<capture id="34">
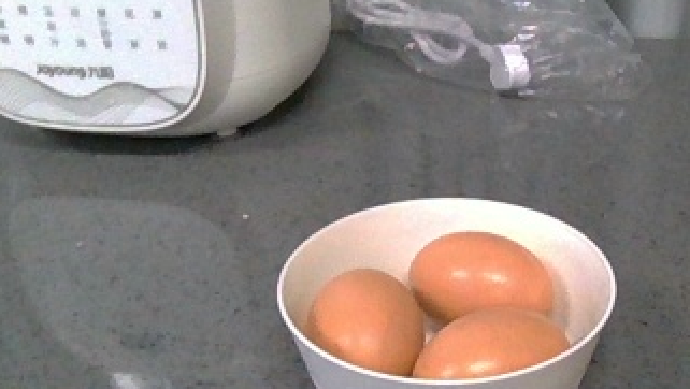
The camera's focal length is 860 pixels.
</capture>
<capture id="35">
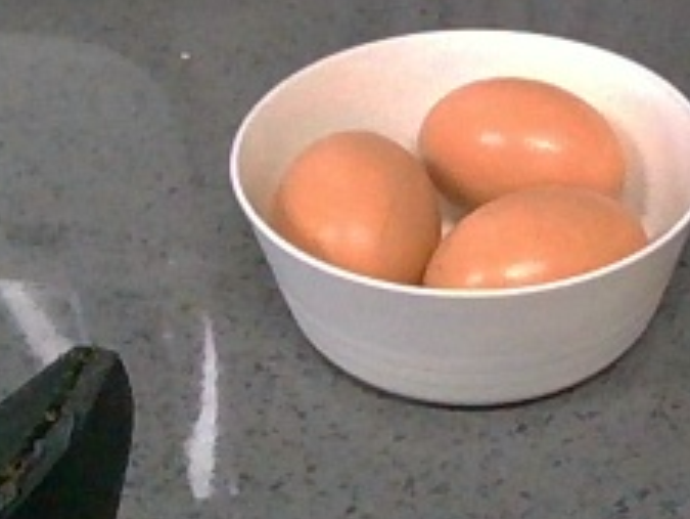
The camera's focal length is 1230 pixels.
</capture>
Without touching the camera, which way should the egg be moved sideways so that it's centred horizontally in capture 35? Left.
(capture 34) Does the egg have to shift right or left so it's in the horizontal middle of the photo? Left.
